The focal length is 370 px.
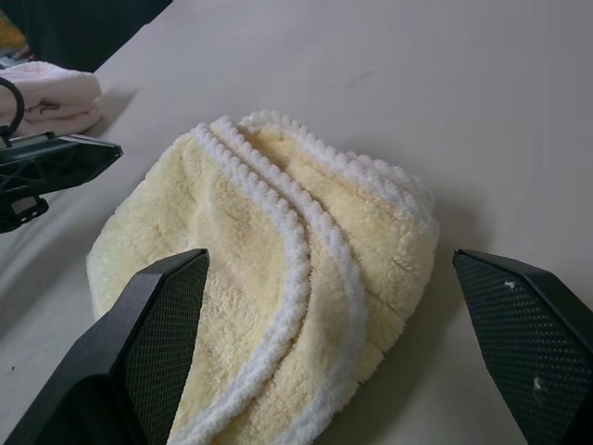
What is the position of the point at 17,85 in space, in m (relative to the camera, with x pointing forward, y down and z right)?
(0.335, -0.128, -0.255)

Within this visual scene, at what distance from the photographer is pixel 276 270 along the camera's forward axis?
138 mm

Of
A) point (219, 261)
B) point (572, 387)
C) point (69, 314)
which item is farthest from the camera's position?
point (69, 314)

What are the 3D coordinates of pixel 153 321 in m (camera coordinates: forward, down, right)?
(0.067, 0.018, -0.026)

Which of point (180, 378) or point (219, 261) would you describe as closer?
point (180, 378)

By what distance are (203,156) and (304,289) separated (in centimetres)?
9.6

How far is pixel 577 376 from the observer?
0.199 feet

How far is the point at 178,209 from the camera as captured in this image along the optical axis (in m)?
0.188

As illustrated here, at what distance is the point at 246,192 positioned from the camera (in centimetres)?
15.7

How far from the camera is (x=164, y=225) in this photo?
186 millimetres

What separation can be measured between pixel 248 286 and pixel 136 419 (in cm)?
8.7

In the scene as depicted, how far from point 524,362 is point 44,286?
0.952 feet

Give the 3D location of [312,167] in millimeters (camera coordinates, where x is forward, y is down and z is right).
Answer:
(154, -23, 9)

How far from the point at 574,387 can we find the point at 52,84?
44.1 centimetres

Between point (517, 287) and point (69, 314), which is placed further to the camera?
point (69, 314)

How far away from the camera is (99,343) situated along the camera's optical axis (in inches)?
2.40

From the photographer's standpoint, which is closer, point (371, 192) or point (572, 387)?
point (572, 387)

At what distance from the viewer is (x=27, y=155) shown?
202 millimetres

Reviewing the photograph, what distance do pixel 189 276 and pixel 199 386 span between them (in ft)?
0.178

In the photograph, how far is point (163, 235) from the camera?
0.184 metres

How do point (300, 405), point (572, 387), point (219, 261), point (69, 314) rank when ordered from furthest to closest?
point (69, 314), point (219, 261), point (300, 405), point (572, 387)

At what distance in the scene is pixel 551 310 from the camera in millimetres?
65

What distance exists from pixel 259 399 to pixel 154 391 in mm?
57
